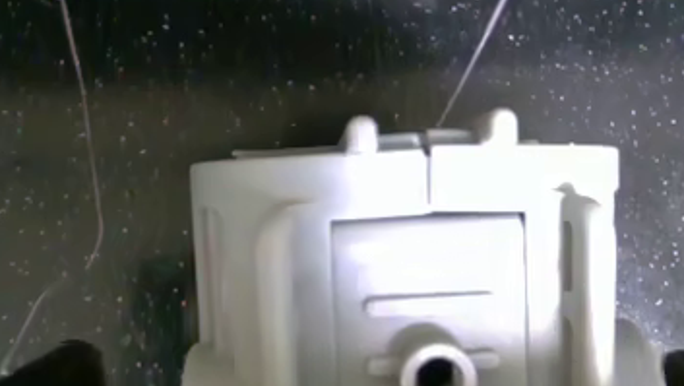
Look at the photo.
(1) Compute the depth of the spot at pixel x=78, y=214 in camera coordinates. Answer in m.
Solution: 0.120 meters
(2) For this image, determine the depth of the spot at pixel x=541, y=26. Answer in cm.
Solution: 12.3 centimeters
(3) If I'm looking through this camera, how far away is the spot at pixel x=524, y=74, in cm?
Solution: 12.3 centimeters
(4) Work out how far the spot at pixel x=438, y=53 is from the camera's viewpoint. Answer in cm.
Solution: 12.2 centimeters
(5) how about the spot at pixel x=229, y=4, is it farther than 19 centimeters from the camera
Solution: No
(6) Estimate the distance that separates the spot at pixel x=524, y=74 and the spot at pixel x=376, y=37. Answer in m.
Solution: 0.030 meters
